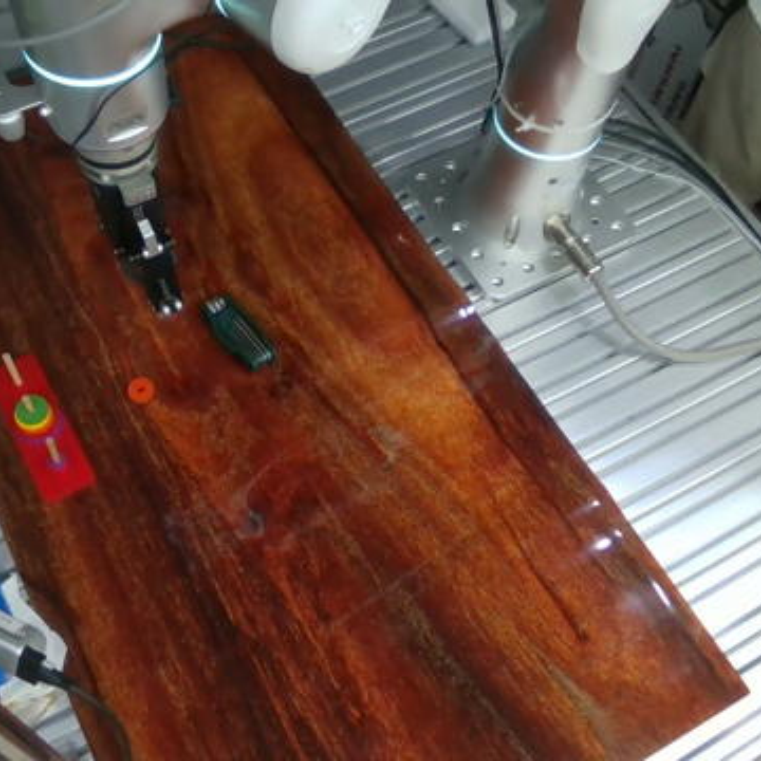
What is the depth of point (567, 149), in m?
1.070
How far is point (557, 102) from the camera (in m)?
1.011
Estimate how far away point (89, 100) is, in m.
0.697
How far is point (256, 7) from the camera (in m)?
0.629
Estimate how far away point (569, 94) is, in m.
0.997
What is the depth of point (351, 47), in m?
0.660
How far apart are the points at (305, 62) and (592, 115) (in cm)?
49.5
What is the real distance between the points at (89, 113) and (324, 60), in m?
0.180
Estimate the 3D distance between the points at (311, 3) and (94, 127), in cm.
20.3
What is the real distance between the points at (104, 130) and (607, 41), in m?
0.500
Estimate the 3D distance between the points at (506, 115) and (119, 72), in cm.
53.7
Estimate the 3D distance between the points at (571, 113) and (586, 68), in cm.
6.2
